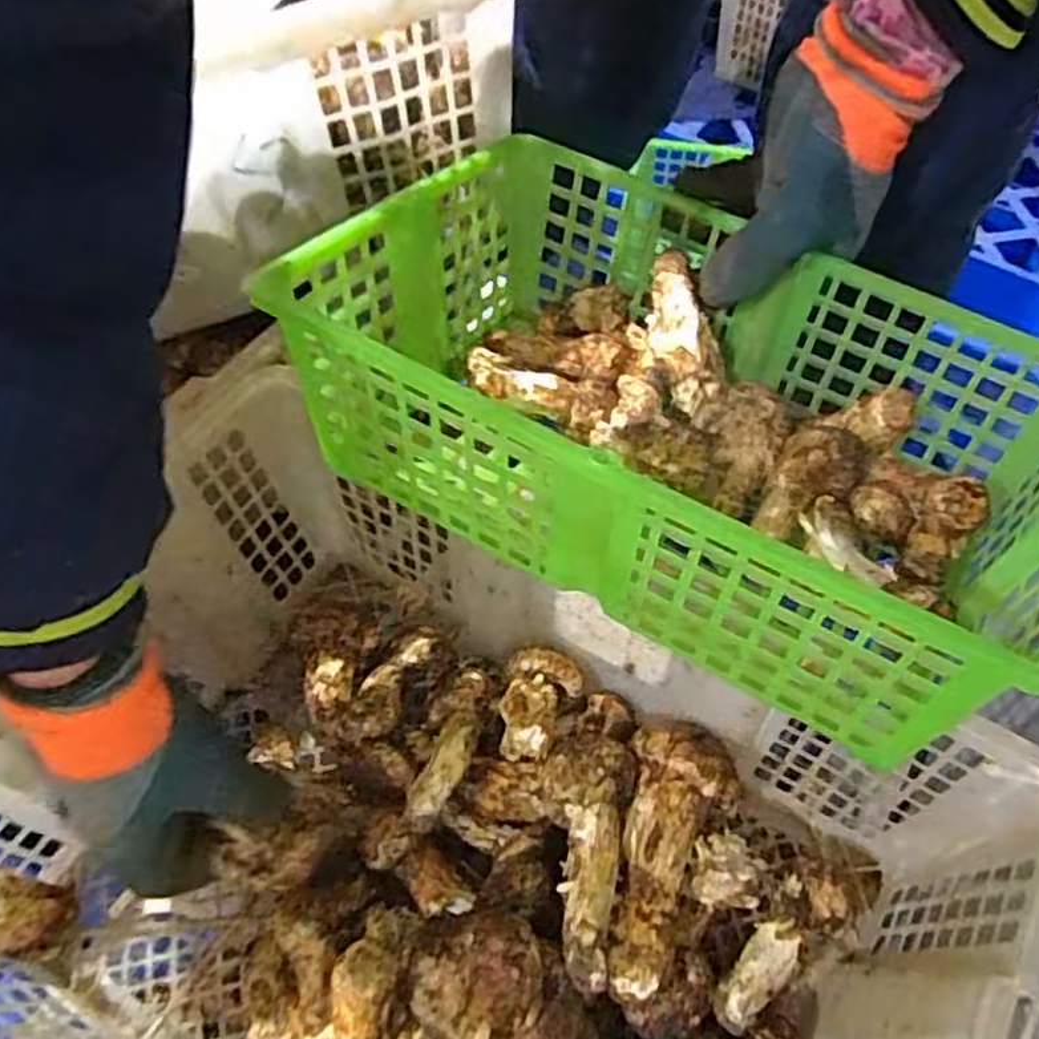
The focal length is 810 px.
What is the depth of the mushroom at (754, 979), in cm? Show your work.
Edges: (794, 924), (724, 1029)
True span: about 6.7 cm
Apparent span = sqrt((794 - 724)^2 + (1029 - 924)^2) = 126 px
Distance = focal length * true span / apparent span = 810 * 6.7 / 126 = 43.1 cm
